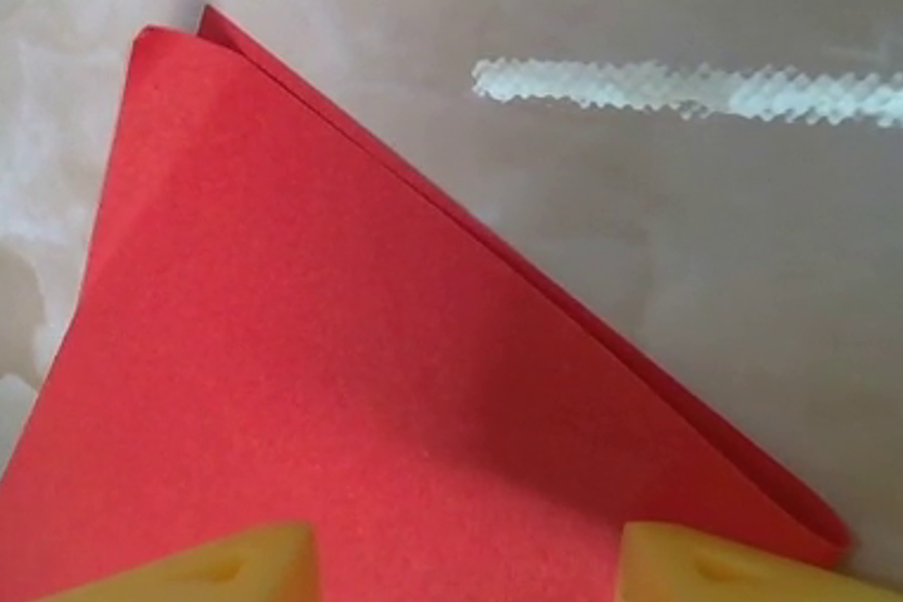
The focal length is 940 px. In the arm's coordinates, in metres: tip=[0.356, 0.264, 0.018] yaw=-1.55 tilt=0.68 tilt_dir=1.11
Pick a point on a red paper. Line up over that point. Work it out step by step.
Red paper: at (306, 340)
Where the gripper would land: (516, 534)
Gap right in the picture ≈ -0.030 m
Gap up in the picture ≈ 0.017 m
Picture right, in the arm's axes = (cos(yaw), sin(yaw)) = (cos(-1.55), sin(-1.55)) = (0.021, -1.000)
Picture up, in the arm's axes = (-sin(yaw), cos(yaw)) = (1.000, 0.021)
Move = gap right · picture right + gap up · picture up = -0.030 · (0.021, -1.000) + 0.017 · (1.000, 0.021) = (0.016, 0.030) m
Goal = tip + move = (0.356, 0.264) + (0.016, 0.030) = (0.372, 0.294) m
Distance to move = √(0.016² + 0.030²) = 0.034 m
Lined up already (within 0.02 m)? 0.034 ≥ 0.02, so no
